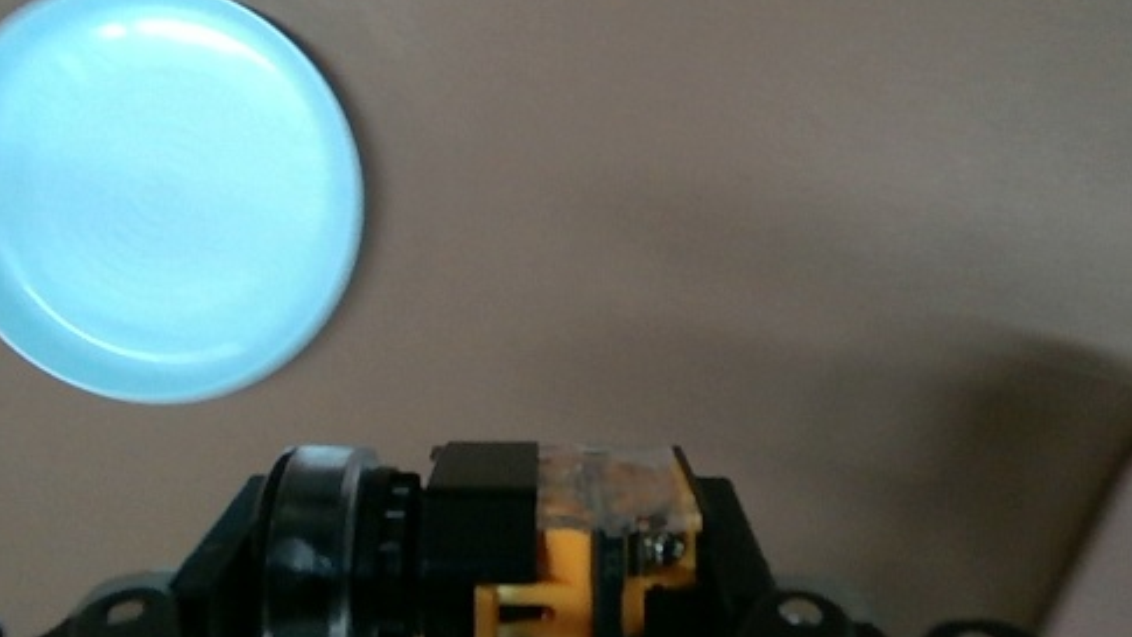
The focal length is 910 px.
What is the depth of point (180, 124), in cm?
39.8
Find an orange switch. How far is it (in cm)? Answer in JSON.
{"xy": [561, 572], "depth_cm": 12.6}
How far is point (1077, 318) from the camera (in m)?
0.426
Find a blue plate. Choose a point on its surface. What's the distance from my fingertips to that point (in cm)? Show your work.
Where the fingertips would meet: at (487, 545), depth ≈ 16.4 cm
Blue plate: at (148, 187), depth ≈ 40.2 cm
Forward = object depth − fingertip depth = 40.2 − 16.4 = 23.8 cm
Right of the fingertips ≈ -16.6 cm
Down from the fingertips ≈ -6.9 cm
Straight-line distance = √(forward² + right² + down²) = √(23.8² + (-16.6)² + (-6.9)²) = 29.8 cm
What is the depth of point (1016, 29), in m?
0.409
